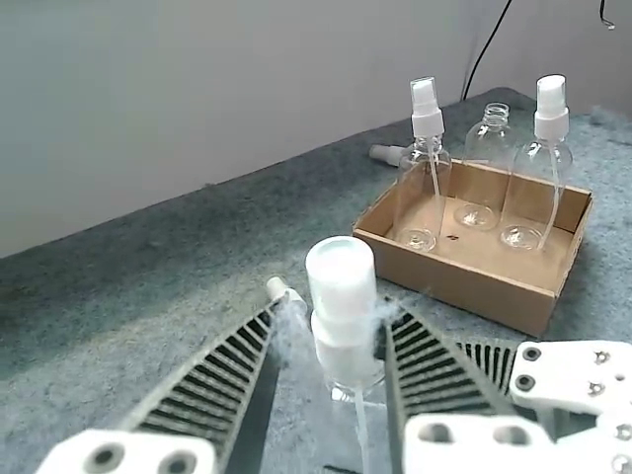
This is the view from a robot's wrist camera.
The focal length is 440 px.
sensor-to-point (260, 396) distance ... 0.10 m
point (250, 417) vs point (159, 130) nearer ... Point (250, 417)
nearer of point (274, 41) and point (523, 54) ... Point (274, 41)
depth of point (574, 16) ... 0.72 m
measured distance point (159, 130) to point (597, 125) ... 0.54 m
estimated depth of point (597, 125) ... 0.58 m
3D dist point (250, 417) to point (574, 16) ... 0.85 m
